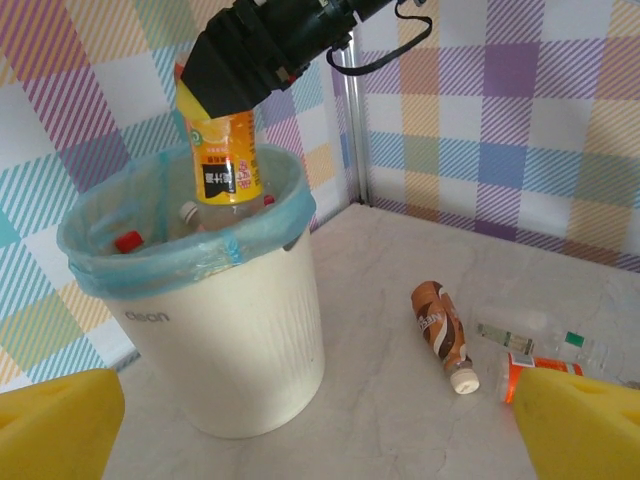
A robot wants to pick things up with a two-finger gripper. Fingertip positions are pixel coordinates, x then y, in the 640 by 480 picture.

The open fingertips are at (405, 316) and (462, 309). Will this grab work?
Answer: Yes

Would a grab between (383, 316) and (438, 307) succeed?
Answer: No

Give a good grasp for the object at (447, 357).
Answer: [[417, 341], [470, 332]]

